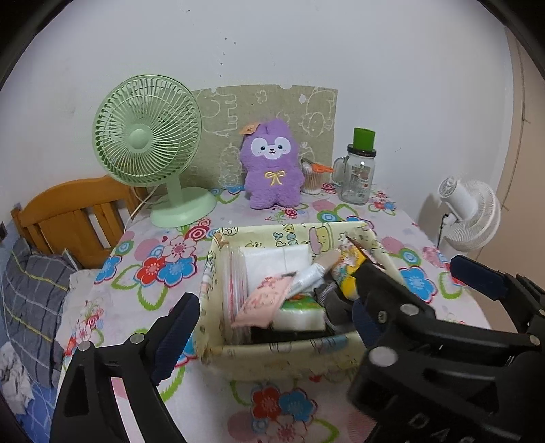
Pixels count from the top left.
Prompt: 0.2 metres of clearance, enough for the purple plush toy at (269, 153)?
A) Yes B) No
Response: A

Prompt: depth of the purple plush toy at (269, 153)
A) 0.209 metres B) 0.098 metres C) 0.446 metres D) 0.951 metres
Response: C

